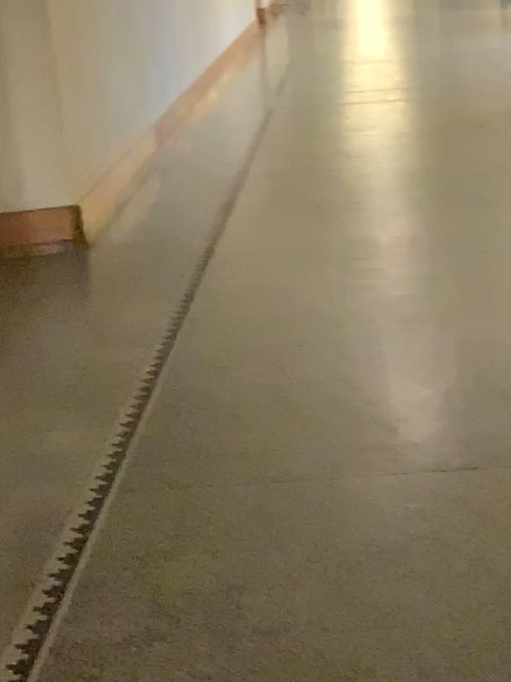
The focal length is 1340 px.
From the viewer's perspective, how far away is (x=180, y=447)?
4.05 meters

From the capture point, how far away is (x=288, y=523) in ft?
11.5

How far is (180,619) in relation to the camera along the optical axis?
3.09 meters

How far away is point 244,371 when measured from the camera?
463cm

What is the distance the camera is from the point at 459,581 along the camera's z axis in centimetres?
313

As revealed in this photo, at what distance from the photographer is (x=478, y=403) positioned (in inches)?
164
